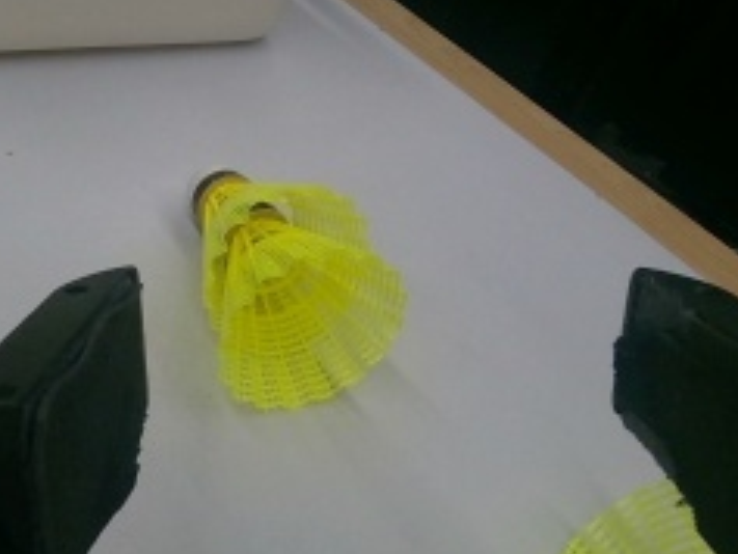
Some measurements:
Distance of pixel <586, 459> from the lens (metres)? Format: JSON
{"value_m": 0.259}

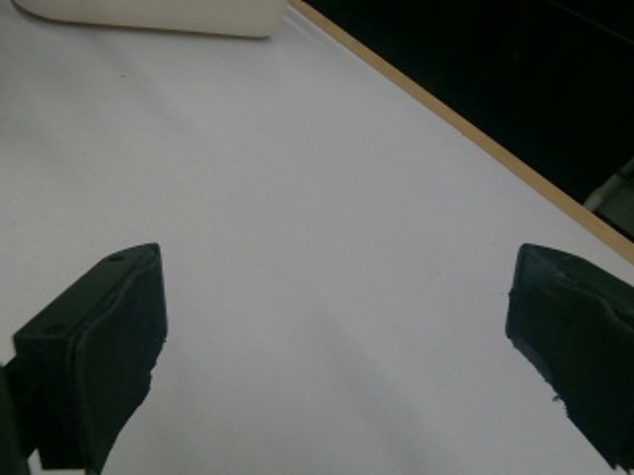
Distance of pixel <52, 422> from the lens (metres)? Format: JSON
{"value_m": 0.061}

